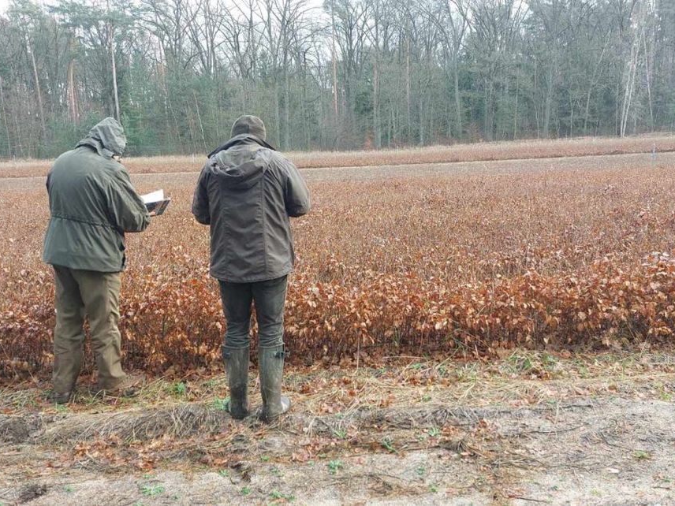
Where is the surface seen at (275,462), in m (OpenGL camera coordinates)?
(-0.35, -1.20, -3.42)

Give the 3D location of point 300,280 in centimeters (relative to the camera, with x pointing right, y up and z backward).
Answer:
(-37, -28, -597)

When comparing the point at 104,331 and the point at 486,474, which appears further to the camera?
the point at 104,331

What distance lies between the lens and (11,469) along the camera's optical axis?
11.4 ft

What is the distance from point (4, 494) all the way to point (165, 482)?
2.75 ft

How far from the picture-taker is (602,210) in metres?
11.0

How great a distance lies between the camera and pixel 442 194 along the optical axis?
1449cm

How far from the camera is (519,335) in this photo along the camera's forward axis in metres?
5.17

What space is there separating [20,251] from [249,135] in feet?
23.5

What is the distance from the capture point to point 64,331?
4313 millimetres

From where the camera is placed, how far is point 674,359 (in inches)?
194

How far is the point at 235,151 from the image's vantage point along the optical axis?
3.53 metres

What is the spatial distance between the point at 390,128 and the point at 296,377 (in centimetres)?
4988

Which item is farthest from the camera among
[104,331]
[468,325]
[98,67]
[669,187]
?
[98,67]

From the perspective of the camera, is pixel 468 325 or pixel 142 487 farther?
pixel 468 325

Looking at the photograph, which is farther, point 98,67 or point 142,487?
point 98,67

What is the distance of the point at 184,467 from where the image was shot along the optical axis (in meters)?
3.41

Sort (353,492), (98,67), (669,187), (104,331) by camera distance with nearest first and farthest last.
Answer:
(353,492), (104,331), (669,187), (98,67)

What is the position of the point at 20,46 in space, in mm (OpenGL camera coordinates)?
(-28179, 18436, -53610)

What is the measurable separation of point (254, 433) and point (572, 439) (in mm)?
1935

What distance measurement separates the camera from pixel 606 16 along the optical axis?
55.5m

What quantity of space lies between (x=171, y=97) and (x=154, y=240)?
43.7 meters

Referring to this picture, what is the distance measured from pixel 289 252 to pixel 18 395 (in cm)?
262
